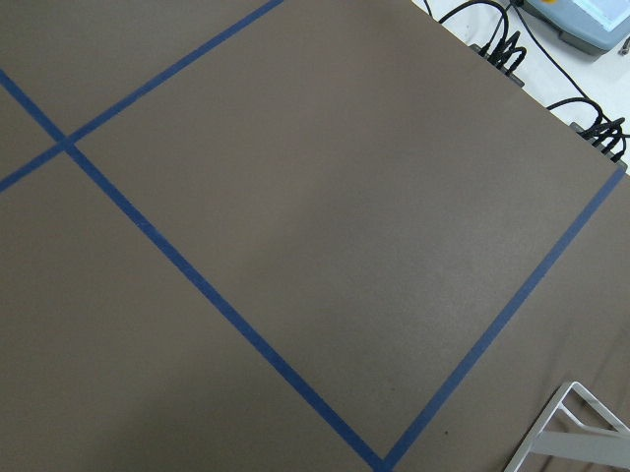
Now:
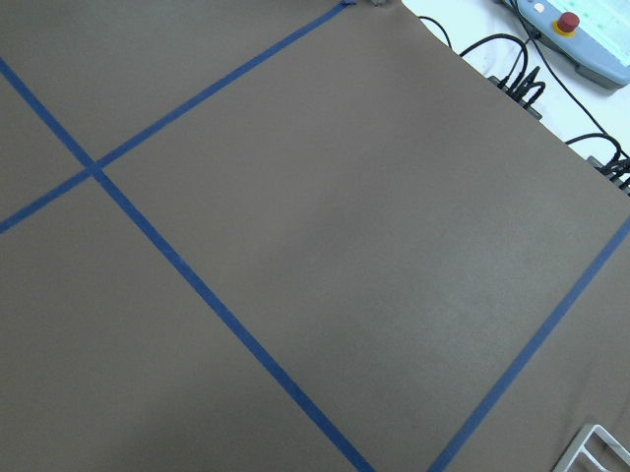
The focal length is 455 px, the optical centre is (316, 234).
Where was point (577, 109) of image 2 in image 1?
[558, 74]
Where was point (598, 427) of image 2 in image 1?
[576, 384]
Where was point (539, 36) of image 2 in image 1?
[522, 3]
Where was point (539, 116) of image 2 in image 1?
[522, 83]
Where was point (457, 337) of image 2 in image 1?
[436, 301]
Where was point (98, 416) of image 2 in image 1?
[79, 387]
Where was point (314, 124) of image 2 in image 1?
[290, 93]
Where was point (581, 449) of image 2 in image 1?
[559, 406]
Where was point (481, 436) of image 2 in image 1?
[461, 396]
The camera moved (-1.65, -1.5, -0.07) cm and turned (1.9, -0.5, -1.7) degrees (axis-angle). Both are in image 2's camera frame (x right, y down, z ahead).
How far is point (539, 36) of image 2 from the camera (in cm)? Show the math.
In image 1: (522, 3)
Lens distortion: small
With the camera's turn undone = (522, 3) rotated by (-1.9, 0.5, 1.7) degrees = (530, 27)
Disparity in x = 530 - 539 = -9 px, too small to triangulate
Depth by eye ≈ 69.7 cm
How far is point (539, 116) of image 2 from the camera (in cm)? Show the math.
In image 1: (522, 83)
Lens distortion: small
With the camera's turn undone = (522, 83) rotated by (-1.9, 0.5, 1.7) degrees = (529, 105)
Disparity in y = 105 - 116 = -11 px
Pixels from centre = 105 - 234 = -129 px
Depth = (focal length * move down - pixels from centre * move ahead) / disparity = (455 * (-1.5) - (-129) * (-0.07)) / (-11) = (-682.5 - 9.03) / (-11) = -691.53 / (-11) = 62.9 cm
